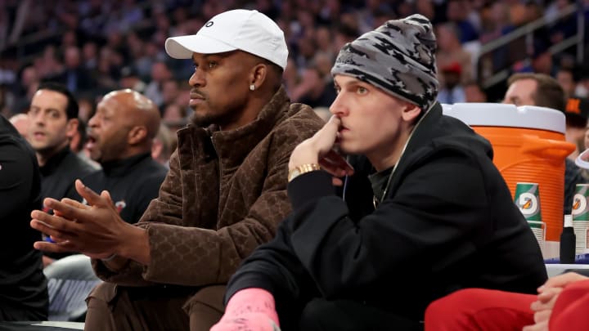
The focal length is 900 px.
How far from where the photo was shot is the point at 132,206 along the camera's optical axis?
502 centimetres

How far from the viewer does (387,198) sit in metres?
2.14

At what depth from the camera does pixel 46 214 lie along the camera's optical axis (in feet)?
7.68

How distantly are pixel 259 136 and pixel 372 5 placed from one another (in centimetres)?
819

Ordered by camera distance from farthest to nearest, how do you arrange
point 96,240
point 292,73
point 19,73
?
point 19,73 → point 292,73 → point 96,240

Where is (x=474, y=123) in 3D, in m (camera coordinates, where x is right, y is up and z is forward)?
(0.61, 0.14, 3.05)

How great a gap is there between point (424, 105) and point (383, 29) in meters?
0.22

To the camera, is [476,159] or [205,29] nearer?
[476,159]

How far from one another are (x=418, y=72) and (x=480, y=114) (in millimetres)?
922

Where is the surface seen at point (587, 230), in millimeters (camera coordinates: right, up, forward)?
(904, -202, 2764)

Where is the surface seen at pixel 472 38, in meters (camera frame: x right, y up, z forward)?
(1.86, 1.33, 9.38)

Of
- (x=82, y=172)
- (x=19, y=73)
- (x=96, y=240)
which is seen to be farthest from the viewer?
(x=19, y=73)

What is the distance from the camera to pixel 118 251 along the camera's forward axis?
2508 millimetres

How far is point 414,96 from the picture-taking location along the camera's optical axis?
2180 millimetres

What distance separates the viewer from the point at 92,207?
2.43 m

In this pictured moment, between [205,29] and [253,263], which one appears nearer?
[253,263]

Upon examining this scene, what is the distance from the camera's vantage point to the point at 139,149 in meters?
5.26

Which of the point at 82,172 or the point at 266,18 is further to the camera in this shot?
the point at 82,172

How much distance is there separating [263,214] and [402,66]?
713 mm

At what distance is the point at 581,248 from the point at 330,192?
3.56 feet

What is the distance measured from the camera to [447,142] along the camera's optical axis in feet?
6.71

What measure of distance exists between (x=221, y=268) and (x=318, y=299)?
619 mm

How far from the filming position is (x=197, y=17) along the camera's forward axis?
1338 centimetres
